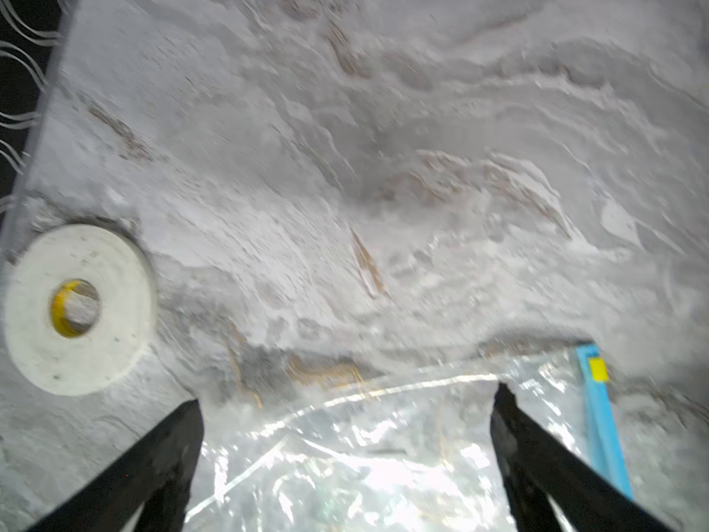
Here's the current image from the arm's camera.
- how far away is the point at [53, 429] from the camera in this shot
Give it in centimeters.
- 23.2 centimeters
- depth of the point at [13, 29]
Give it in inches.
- 9.9 inches
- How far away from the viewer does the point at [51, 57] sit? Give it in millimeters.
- 281 millimeters
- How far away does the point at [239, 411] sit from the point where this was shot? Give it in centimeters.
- 22.8 centimeters
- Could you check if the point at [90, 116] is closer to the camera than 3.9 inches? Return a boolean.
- false
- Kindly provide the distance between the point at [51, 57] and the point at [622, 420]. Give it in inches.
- 22.8 inches
